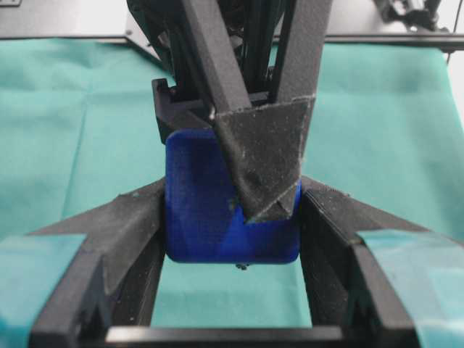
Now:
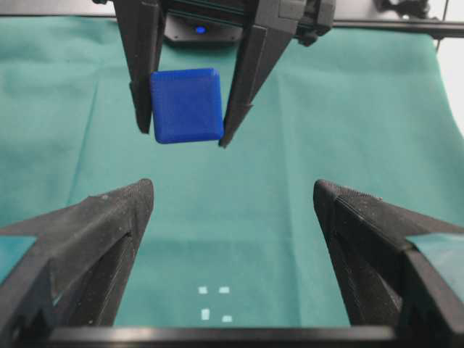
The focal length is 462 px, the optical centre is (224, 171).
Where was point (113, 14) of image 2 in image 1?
[103, 34]
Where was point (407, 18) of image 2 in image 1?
[415, 30]
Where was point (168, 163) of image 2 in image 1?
hidden
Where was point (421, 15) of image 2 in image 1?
[430, 26]
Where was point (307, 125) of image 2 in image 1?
[309, 155]
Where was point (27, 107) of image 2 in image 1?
[10, 142]
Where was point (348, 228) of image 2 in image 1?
on the gripper
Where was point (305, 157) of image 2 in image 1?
hidden
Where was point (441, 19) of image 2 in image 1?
[451, 30]
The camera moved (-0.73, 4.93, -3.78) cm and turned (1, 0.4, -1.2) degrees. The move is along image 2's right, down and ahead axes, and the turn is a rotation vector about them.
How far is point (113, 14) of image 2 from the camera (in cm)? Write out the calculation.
Same point in image 1: (103, 34)
Lens distortion: small
Corrected for the turn = (103, 34) rotated by (-1, -0.4, 1.2) degrees = (103, 40)
Disparity in y = 40 - 14 = 26 px
Pixels from centre = 40 - 171 = -131 px
Depth = (focal length * move down - pixels from centre * move ahead) / disparity = (462 * 4.93 - (-131) * (-3.78)) / 26 = (2277.66 - 495.18) / 26 = 1782.48 / 26 = 68.6 cm
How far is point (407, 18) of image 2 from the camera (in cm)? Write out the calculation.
Same point in image 1: (415, 30)
Lens distortion: small
Corrected for the turn = (415, 30) rotated by (-1, -0.4, 1.2) degrees = (413, 43)
Disparity in y = 43 - 18 = 25 px
Pixels from centre = 43 - 171 = -128 px
Depth = (focal length * move down - pixels from centre * move ahead) / disparity = (462 * 4.93 - (-128) * (-3.78)) / 25 = (2277.66 - 483.84) / 25 = 1793.82 / 25 = 71.8 cm
